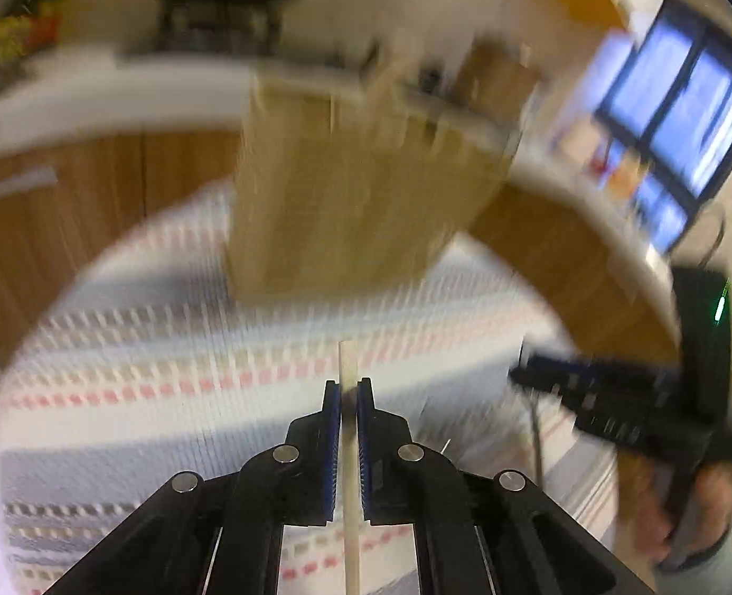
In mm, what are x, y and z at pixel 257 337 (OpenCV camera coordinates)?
(-72, 26, 207)

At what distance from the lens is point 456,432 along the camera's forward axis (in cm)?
22.3

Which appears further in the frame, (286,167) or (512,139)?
(512,139)

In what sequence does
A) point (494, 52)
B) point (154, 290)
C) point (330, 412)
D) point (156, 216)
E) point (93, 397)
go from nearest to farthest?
1. point (330, 412)
2. point (93, 397)
3. point (154, 290)
4. point (156, 216)
5. point (494, 52)

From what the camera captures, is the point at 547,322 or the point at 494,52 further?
the point at 494,52

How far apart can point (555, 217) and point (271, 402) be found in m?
0.971

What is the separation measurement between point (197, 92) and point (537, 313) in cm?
45.5

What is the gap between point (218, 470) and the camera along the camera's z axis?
0.479ft

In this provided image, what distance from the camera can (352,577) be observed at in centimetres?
10.6

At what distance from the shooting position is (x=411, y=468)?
7.6 centimetres

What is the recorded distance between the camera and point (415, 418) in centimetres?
21.7

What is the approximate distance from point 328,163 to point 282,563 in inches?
8.21

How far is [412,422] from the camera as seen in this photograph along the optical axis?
0.214 metres

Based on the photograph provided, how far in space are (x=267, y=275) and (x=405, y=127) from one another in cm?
12.3

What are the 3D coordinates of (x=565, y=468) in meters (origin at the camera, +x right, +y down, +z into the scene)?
(0.198, 0.163, 0.241)

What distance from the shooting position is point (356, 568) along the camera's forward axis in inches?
4.34

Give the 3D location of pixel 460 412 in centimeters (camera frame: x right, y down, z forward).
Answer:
(7.5, 8.9, 23.6)

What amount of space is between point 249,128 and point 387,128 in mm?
72

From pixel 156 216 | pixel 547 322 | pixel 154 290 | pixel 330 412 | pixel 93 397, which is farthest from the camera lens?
pixel 547 322

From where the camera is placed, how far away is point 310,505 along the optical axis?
0.068 metres

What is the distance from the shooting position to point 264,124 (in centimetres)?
12.3

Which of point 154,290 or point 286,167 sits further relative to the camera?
point 154,290

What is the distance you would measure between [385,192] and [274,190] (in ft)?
0.207
